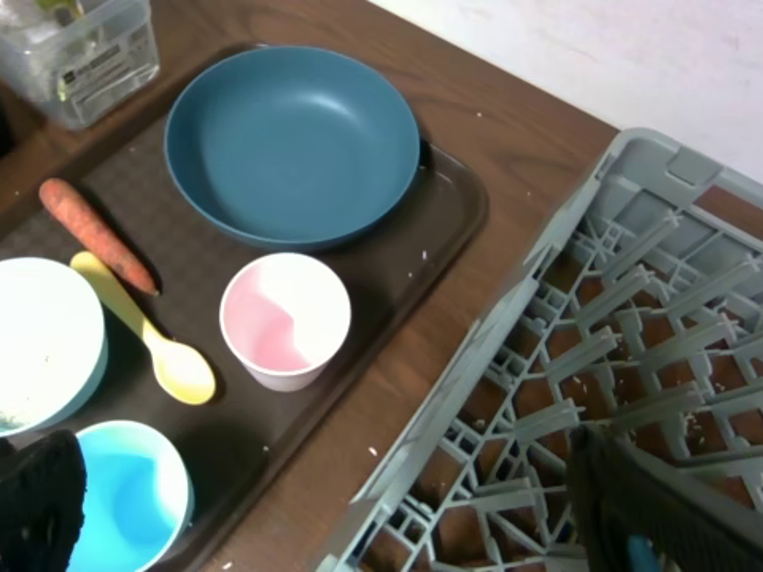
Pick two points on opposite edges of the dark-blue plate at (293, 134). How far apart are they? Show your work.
Physical size ≈ 20.0 cm
Opposite edges: (166, 148), (418, 148)
Apparent size = 418 - 166 = 252 px
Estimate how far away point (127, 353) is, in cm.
37.3
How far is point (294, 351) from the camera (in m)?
0.369
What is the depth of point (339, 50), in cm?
52.3
